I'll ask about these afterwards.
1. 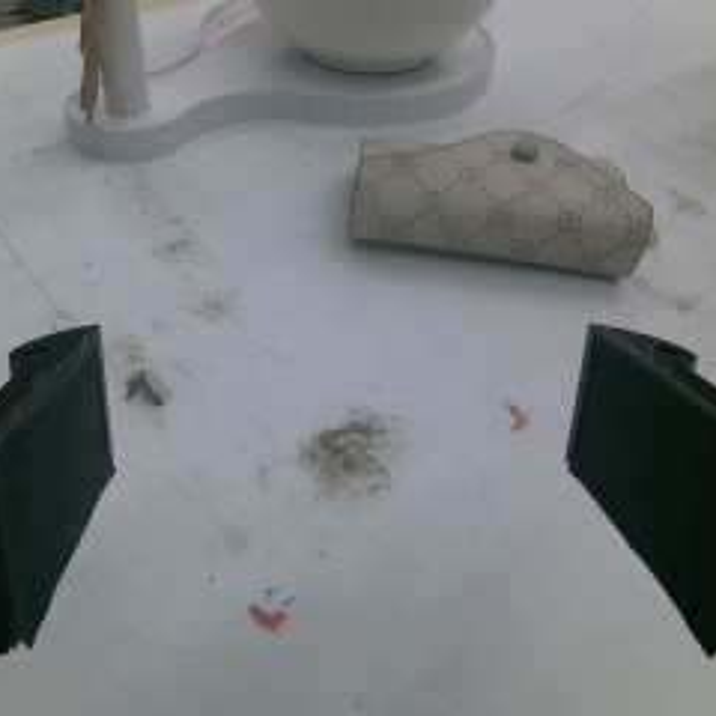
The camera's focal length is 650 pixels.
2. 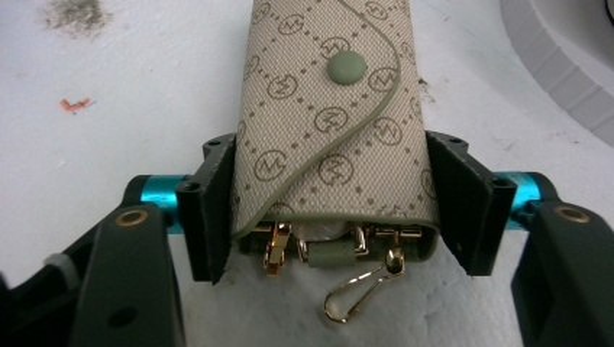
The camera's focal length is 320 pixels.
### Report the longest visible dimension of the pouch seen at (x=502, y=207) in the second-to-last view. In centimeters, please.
About 11 cm.

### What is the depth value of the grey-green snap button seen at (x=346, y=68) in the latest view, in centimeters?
About 8 cm.

